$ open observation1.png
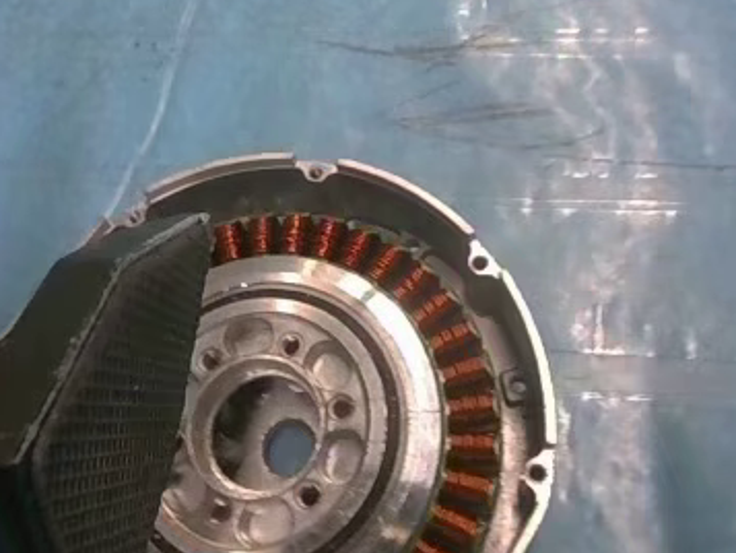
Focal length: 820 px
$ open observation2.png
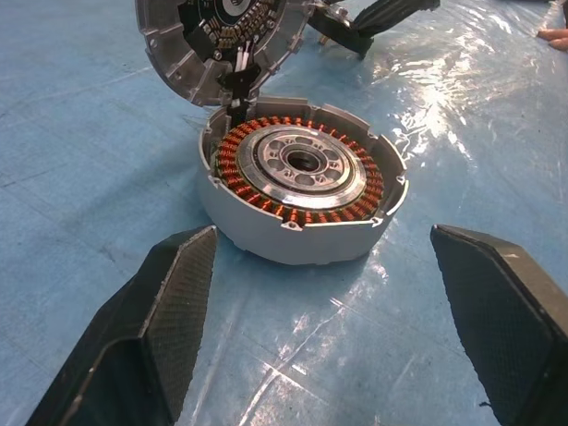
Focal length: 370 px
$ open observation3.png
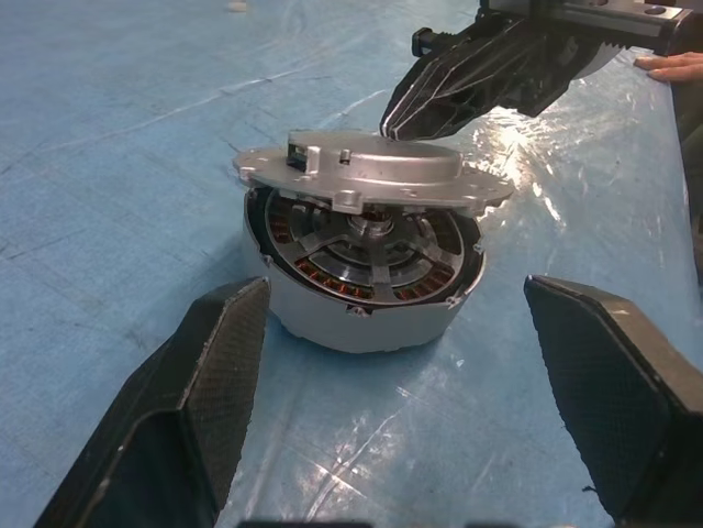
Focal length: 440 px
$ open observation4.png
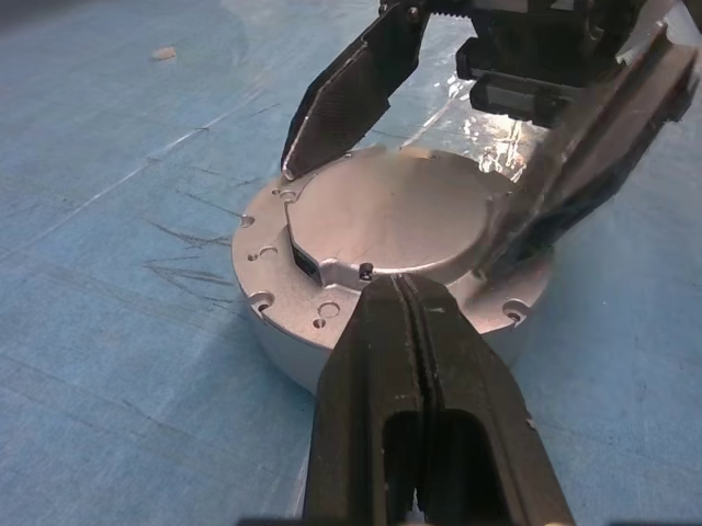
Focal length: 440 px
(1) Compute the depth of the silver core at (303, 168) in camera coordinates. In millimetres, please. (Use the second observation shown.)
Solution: Depth: 170 mm.
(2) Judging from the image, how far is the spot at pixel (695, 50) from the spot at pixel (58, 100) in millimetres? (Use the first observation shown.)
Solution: Approximately 155 mm.
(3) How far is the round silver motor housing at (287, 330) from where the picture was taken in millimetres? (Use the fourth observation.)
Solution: Around 106 mm.
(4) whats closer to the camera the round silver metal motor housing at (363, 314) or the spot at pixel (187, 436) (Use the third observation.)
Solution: The spot at pixel (187, 436), it seems.
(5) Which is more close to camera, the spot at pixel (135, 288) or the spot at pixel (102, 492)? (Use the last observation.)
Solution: It looks like the spot at pixel (102, 492) is nearer.
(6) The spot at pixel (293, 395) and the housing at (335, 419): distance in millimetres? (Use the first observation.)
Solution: About 11 mm apart.
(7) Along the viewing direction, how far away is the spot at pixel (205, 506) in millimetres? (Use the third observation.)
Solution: Roughly 68 mm from the viewpoint.
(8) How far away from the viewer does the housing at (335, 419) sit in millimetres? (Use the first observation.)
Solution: Estimated at 138 mm.
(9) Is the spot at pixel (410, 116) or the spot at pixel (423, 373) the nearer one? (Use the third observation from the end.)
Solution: The spot at pixel (423, 373) is closest.
